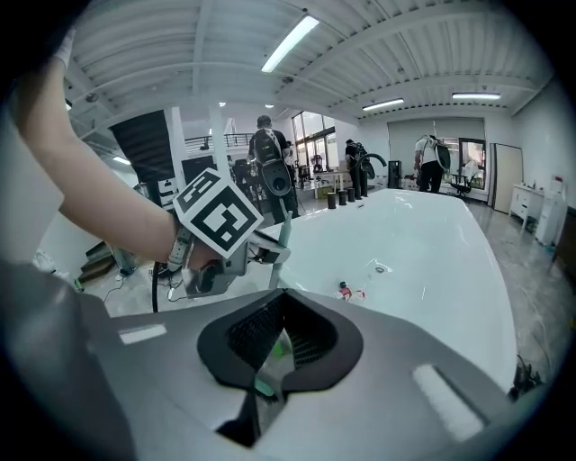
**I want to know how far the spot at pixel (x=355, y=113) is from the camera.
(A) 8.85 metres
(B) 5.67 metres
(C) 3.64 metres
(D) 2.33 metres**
C

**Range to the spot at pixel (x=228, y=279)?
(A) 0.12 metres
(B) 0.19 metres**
B

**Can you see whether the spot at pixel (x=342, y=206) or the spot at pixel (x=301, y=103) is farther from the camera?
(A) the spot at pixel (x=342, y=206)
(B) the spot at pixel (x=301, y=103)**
B

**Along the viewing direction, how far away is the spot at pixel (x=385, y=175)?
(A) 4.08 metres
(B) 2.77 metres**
A

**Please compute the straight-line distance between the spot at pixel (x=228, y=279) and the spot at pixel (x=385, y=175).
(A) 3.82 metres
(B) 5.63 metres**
B

